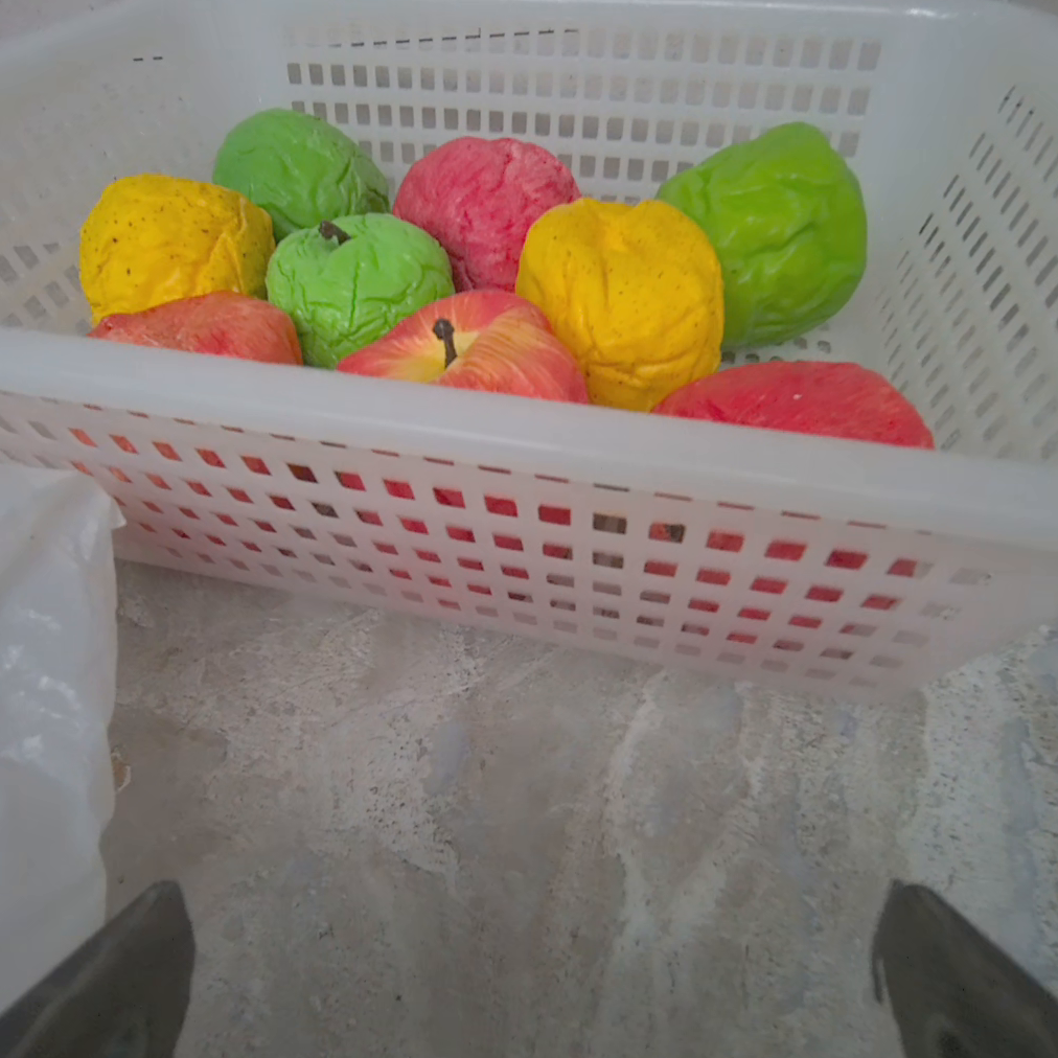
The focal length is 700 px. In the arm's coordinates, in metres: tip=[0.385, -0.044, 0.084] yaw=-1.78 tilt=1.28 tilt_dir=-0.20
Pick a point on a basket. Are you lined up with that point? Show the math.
Basket: pixel (538, 457)
Spot straight below the gripper: (556, 1035)
Error right in the picture ≈ 0.000 m
Error up in the picture ≈ 0.047 m
Picture right, in the arm's axes = (cos(yaw), sin(yaw)) = (cos(-1.78), sin(-1.78)) = (-0.208, -0.978)
Picture up, in the arm's axes = (-sin(yaw), cos(yaw)) = (0.978, -0.208)
Move = error right × picture right + error up × picture up = 0.000 × (-0.208, -0.978) + 0.047 × (0.978, -0.208) = (0.046, -0.010) m
Goal = tip + move = (0.385, -0.044) + (0.046, -0.010) = (0.431, -0.054) m
Length of the move = √(0.046² + (-0.010)²) = 0.047 m
Lined up (within 0.02 m)? 0.047 ≥ 0.02, so no
